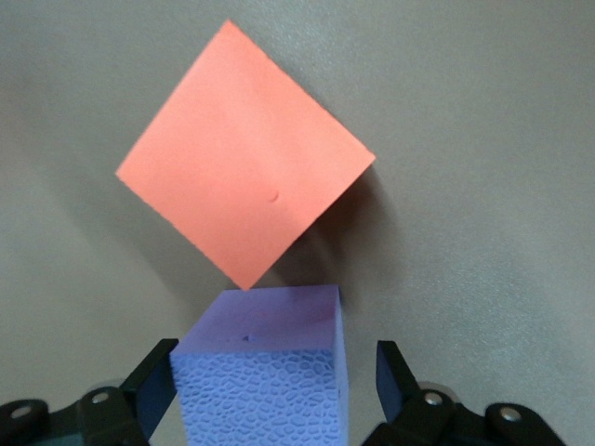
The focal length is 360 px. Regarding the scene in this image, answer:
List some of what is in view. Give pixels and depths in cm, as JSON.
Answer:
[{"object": "orange cube", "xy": [244, 190], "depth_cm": 11.6}, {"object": "purple cube", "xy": [265, 367], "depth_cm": 12.7}]

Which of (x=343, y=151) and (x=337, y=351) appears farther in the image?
(x=337, y=351)

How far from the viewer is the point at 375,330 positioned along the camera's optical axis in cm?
18.3

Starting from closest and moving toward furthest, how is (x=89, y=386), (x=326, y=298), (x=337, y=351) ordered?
1. (x=337, y=351)
2. (x=326, y=298)
3. (x=89, y=386)

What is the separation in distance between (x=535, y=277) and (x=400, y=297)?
62mm

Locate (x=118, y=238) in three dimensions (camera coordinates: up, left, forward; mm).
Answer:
(-6, 98, 192)

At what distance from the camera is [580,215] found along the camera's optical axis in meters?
0.159

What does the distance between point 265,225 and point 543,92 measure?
0.430ft

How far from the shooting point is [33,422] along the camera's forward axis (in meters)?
0.096

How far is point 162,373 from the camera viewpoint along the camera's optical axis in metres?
0.134

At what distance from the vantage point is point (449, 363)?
0.182 meters

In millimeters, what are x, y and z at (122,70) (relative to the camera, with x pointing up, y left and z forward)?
(76, 86, 173)

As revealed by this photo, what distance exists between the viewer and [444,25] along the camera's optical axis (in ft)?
0.492

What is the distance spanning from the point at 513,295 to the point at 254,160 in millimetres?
140

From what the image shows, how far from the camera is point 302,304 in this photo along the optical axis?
0.532ft

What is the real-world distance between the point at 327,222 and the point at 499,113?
0.089 metres

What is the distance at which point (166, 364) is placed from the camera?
13.8cm

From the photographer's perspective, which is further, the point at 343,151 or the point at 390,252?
the point at 390,252
